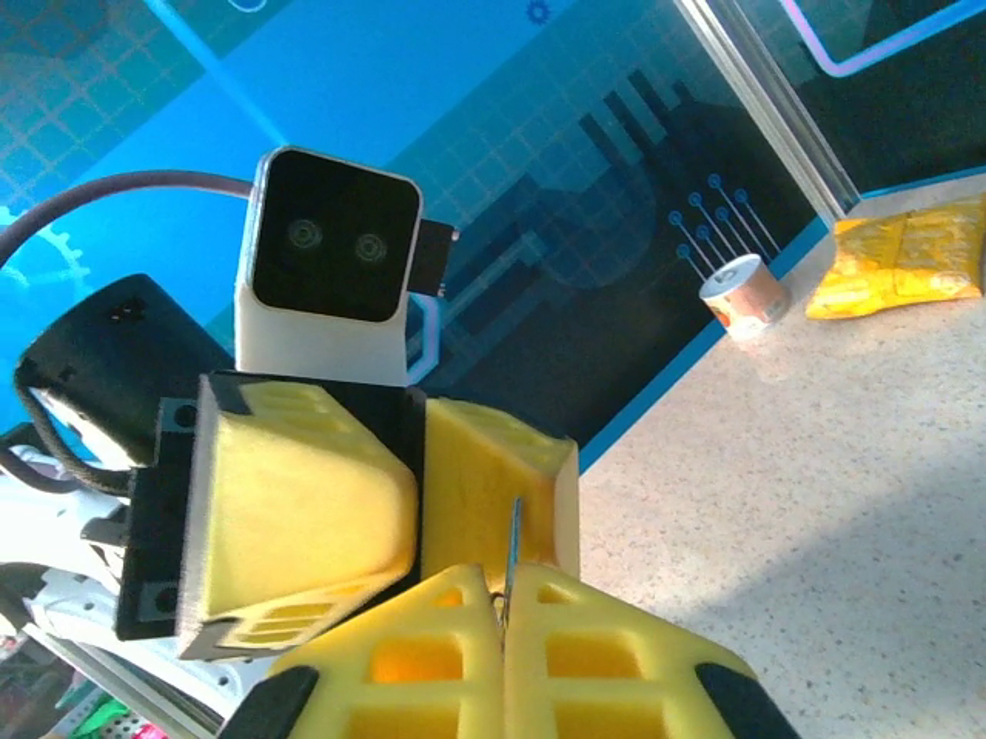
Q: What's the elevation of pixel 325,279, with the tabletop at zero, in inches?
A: 12.5
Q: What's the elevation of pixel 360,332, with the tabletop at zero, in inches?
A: 11.8
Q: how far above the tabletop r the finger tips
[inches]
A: 10.1
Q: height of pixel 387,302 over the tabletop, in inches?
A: 11.9
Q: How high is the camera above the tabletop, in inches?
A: 12.0
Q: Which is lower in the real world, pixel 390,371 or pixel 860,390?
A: pixel 860,390
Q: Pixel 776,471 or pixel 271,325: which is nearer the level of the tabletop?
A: pixel 776,471
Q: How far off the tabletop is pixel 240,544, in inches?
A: 11.4
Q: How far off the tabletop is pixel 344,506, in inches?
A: 11.2
